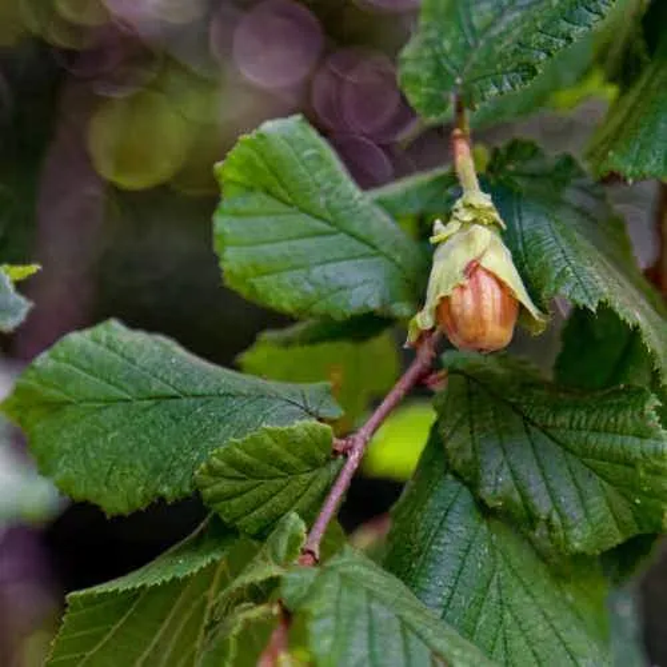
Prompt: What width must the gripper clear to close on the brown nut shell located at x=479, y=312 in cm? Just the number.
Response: 1.5

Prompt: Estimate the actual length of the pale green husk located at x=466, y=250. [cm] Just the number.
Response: 2.7

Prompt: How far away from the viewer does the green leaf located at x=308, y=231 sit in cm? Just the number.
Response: 38.4

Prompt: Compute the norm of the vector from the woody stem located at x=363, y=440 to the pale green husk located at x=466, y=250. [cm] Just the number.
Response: 4.1

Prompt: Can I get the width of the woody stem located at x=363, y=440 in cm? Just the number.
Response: 0.3

